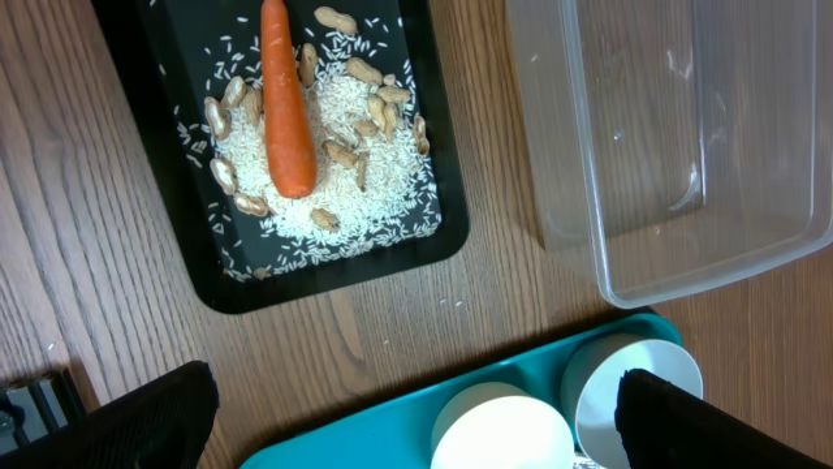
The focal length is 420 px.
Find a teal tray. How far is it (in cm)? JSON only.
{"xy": [380, 438], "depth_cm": 35.3}
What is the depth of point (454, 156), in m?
0.300
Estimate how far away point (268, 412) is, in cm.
33.3
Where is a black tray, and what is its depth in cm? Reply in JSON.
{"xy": [146, 38], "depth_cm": 26.6}
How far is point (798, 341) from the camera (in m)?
0.433
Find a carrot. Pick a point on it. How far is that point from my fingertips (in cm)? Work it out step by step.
Where the fingertips would meet: at (414, 384), depth: about 9.5 cm
Carrot: at (290, 147), depth: about 26.8 cm
Forward = object depth - fingertip depth = 26.8 - 9.5 = 17.3 cm
Right of the fingertips: about -8.0 cm
Down from the fingertips: about -8.9 cm
Total distance = sqrt(forward^2 + right^2 + down^2) = sqrt(17.3^2 + (-8.0)^2 + (-8.9)^2) = 21.0 cm
